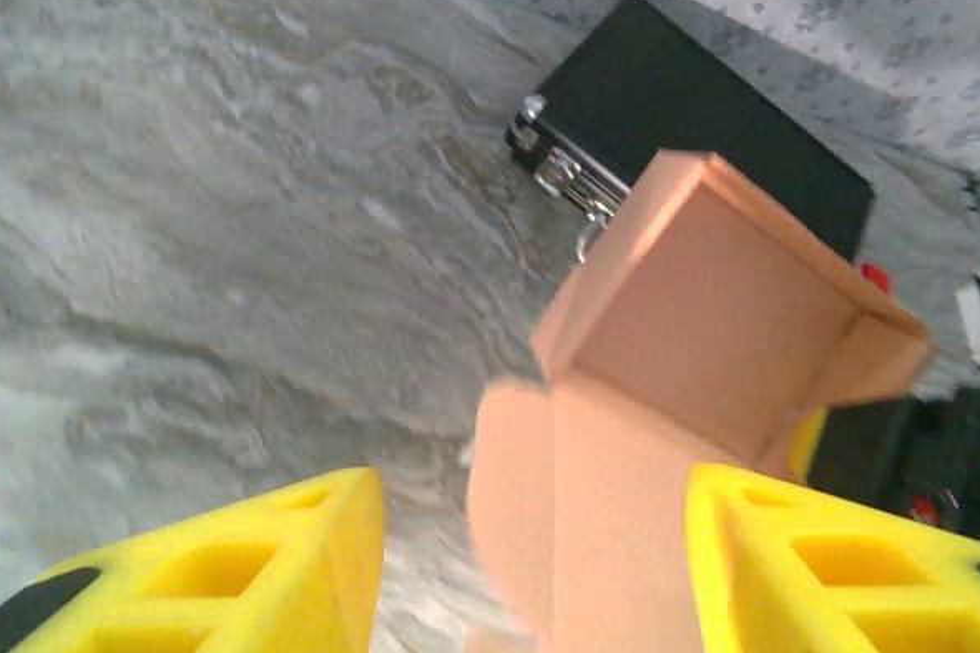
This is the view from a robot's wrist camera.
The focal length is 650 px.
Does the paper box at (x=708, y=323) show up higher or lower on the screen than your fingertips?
higher
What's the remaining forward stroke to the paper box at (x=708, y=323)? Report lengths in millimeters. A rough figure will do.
approx. 183 mm
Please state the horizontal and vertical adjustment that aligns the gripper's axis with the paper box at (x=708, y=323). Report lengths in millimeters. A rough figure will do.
right: 79 mm; down: 81 mm
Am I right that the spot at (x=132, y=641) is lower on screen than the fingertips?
yes
